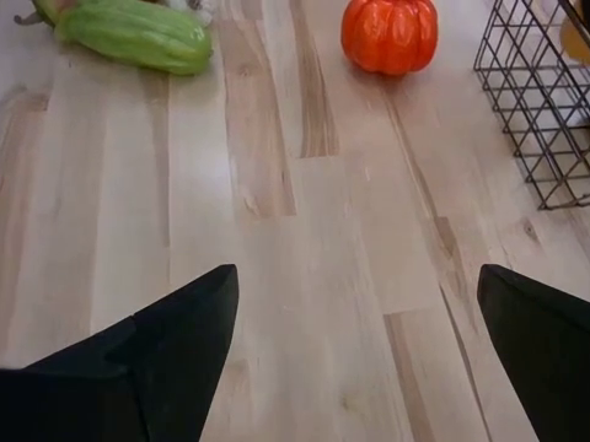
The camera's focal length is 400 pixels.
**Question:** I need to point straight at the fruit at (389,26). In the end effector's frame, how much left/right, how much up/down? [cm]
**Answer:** 3.3 cm right, 8.6 cm up

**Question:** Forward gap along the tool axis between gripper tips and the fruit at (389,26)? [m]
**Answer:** 0.246 m

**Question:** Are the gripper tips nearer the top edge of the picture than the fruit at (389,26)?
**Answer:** no

